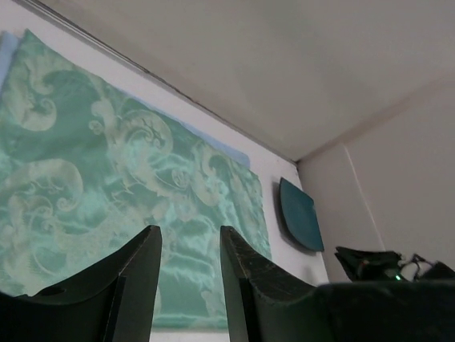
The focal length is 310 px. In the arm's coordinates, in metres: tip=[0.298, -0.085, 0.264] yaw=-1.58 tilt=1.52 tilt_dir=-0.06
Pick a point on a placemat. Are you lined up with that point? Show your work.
Placemat: pixel (103, 185)
Going straight down, the gripper lands at: (16, 323)
Gap right in the image ≈ 0.052 m
Gap up in the image ≈ 0.188 m
Image right, in the arm's axes = (cos(yaw), sin(yaw)) = (cos(-1.58), sin(-1.58)) = (-0.009, -1.000)
Image up, in the arm's axes = (-sin(yaw), cos(yaw)) = (1.000, -0.009)
Move = gap right × image right + gap up × image up = 0.052 × (-0.009, -1.000) + 0.188 × (1.000, -0.009) = (0.188, -0.054) m
Goal = tip + move = (0.298, -0.085) + (0.188, -0.054) = (0.486, -0.139) m
Distance to move = √(0.188² + (-0.054)²) = 0.196 m
Lined up (within 0.02 m)? 0.196 ≥ 0.02, so no
